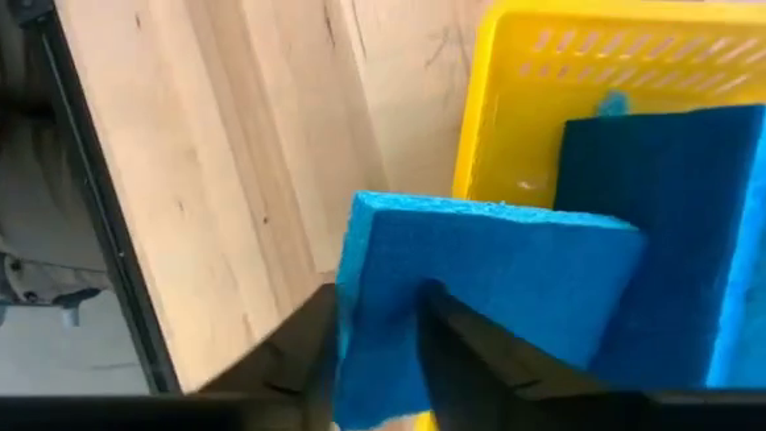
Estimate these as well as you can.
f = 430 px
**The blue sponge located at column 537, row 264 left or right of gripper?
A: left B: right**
B

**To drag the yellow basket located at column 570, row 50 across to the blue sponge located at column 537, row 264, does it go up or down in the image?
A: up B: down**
B

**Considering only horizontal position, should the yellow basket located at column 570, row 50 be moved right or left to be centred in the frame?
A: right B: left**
B

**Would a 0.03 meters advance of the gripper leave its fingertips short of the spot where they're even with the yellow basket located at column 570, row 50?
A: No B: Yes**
B

